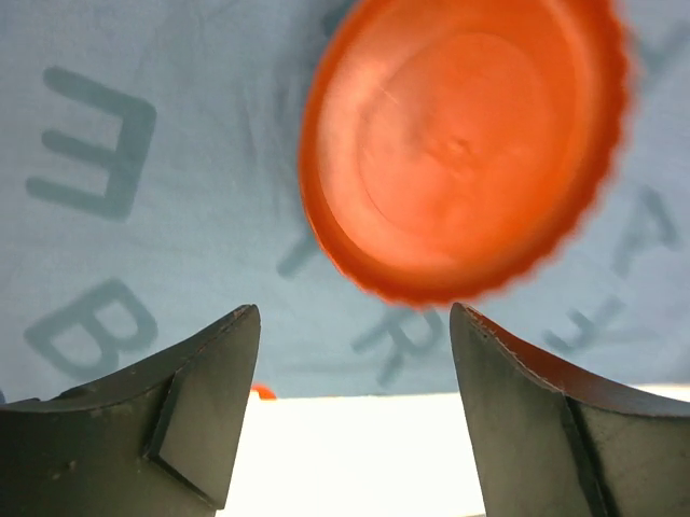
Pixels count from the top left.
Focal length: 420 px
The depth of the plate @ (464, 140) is 217 millimeters.
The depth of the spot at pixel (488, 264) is 251 millimeters.
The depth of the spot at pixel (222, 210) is 206 millimeters.
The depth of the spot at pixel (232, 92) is 184 millimeters.
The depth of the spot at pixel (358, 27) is 182 millimeters.
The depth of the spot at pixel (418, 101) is 202 millimeters.
